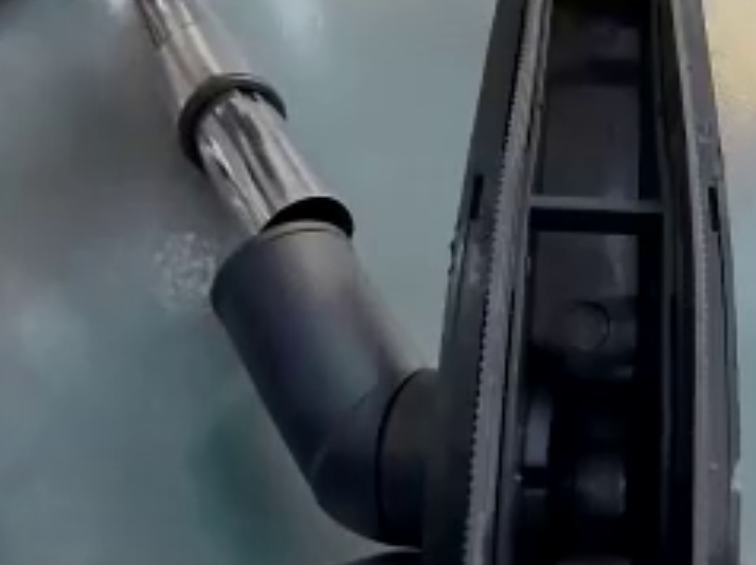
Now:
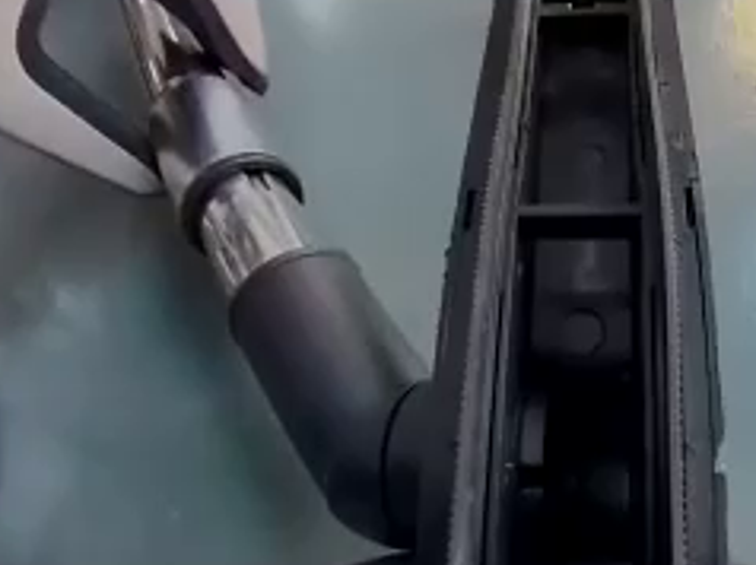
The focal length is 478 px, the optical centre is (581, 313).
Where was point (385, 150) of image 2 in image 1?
[369, 131]
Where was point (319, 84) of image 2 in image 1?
[308, 75]
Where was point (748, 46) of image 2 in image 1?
[722, 58]
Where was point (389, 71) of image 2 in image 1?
[375, 64]
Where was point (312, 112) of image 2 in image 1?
[300, 99]
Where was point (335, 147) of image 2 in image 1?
[320, 129]
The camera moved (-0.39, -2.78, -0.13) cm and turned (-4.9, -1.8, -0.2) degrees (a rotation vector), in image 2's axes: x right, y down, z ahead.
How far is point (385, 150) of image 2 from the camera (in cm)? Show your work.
In image 1: (369, 131)
Lens distortion: too large to triangulate
Depth ≈ 19.4 cm
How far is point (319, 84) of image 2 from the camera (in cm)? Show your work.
In image 1: (308, 75)
Lens distortion: too large to triangulate
Depth ≈ 21.0 cm
